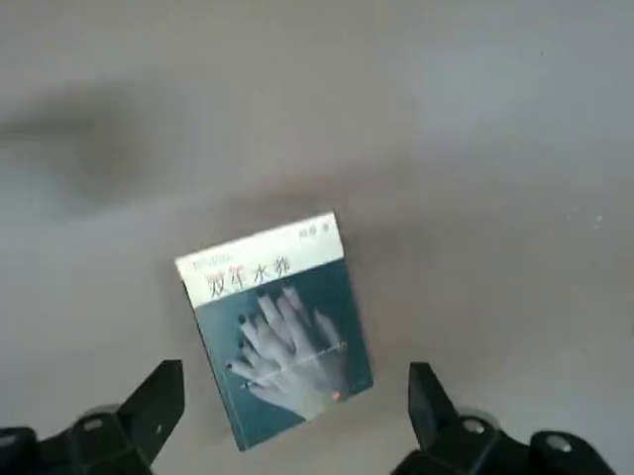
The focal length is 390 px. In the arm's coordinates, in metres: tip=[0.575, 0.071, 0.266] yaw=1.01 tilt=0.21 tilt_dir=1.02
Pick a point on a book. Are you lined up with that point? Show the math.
Book: pixel (269, 292)
Spot straight below the gripper: (266, 263)
Offset right in the image ≈ 0.003 m
Offset up in the image ≈ -0.030 m
Image right, in the arm's axes = (cos(yaw), sin(yaw)) = (cos(1.01), sin(1.01)) = (0.532, 0.847)
Image up, in the arm's axes = (-sin(yaw), cos(yaw)) = (-0.847, 0.532)
Move = offset right · image right + offset up · image up = 0.003 · (0.532, 0.847) + (-0.030) · (-0.847, 0.532) = (0.027, -0.013) m
Target = tip + move = (0.575, 0.071) + (0.027, -0.013) = (0.602, 0.058) m
Distance to move = √(0.027² + (-0.013)²) = 0.030 m
Lined up (within 0.02 m)? 0.030 ≥ 0.02, so no
